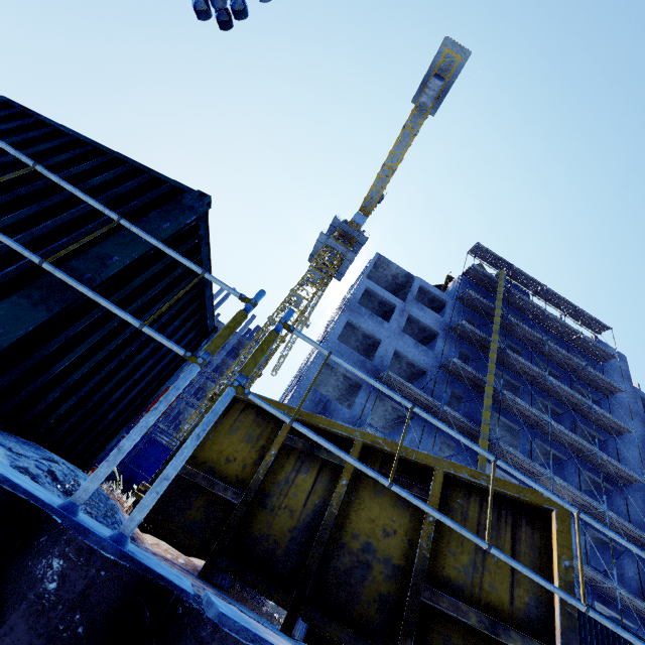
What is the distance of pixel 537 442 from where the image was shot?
79.6ft

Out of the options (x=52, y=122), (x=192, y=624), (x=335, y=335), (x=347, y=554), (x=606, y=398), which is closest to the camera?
(x=192, y=624)

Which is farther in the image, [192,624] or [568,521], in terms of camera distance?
[568,521]

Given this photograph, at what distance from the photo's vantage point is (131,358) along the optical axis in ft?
11.8

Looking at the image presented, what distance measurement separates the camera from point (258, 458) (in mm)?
3379

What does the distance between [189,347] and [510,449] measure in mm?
21626

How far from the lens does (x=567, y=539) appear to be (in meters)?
2.51

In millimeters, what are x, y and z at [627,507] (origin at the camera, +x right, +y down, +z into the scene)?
(21270, 12902, 22500)

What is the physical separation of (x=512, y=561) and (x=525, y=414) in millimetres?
25756

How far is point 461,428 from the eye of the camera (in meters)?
20.6

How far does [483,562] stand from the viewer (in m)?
2.53

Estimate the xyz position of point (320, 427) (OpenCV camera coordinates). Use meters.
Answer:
(-0.02, 1.15, 3.52)

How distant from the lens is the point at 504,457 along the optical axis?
20.6 m

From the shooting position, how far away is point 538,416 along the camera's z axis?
22609mm

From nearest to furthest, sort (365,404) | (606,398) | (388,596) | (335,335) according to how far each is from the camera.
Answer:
1. (388,596)
2. (365,404)
3. (335,335)
4. (606,398)

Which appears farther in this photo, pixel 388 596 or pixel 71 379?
pixel 71 379

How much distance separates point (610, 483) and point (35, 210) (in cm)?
3373

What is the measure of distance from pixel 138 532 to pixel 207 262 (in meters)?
2.84

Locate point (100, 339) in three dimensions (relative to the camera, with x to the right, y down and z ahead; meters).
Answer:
(-2.08, 0.16, 3.03)

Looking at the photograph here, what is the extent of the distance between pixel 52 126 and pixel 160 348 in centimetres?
267

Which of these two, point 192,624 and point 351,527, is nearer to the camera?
point 192,624

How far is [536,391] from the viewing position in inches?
1025

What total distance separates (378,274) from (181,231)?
27.8 meters
